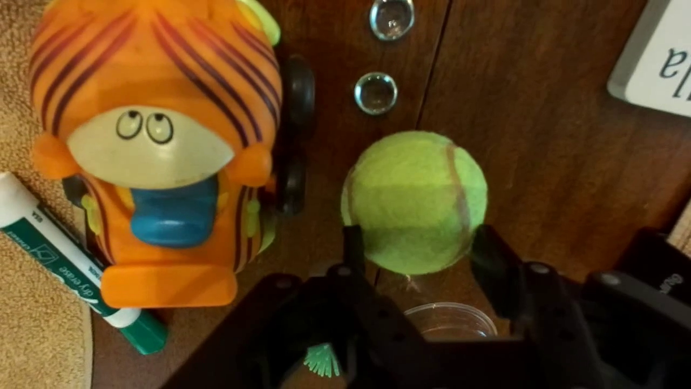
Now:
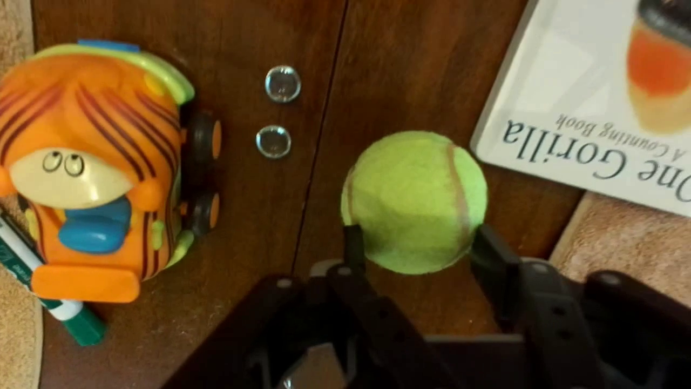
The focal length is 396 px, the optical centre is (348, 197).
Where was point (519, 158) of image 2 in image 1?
[675, 96]
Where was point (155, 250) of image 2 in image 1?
[249, 239]
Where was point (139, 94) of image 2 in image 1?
[237, 27]
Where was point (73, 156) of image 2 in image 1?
[157, 117]
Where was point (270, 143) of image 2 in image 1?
[371, 95]
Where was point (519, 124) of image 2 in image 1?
[682, 53]
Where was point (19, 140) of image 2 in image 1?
[80, 96]
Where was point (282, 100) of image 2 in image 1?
[391, 36]
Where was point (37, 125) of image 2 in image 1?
[104, 74]
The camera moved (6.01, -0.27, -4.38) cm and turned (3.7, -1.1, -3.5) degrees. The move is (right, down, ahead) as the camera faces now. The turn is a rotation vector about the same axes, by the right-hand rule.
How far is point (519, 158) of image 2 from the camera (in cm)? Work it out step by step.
In image 1: (675, 96)
Lens distortion: small
Corrected for the turn = (675, 96) rotated by (-3.7, 1.1, 3.5) degrees = (689, 142)
Disparity in x = 689 − 519 = 170 px
Pixels from centre = 689 − 348 = 341 px
Depth = (focal length × move right − pixels from centre × move ahead) ÷ disparity = (396 × 6.01 − 341 × (-4.38)) ÷ 170 = (2379.96 − (-1493.58)) ÷ 170 = 3873.54 ÷ 170 = 22.8 cm
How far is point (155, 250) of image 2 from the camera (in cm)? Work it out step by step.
In image 1: (249, 239)
Lens distortion: small
Corrected for the turn = (249, 239) rotated by (-3.7, 1.1, 3.5) degrees = (253, 259)
Disparity in x = 253 − 155 = 98 px
Pixels from centre = 253 − 348 = -95 px
Depth = (focal length × move right − pixels from centre × move ahead) ÷ disparity = (396 × 6.01 − (-95) × (-4.38)) ÷ 98 = (2379.96 − 416.1) ÷ 98 = 1963.86 ÷ 98 = 20.0 cm
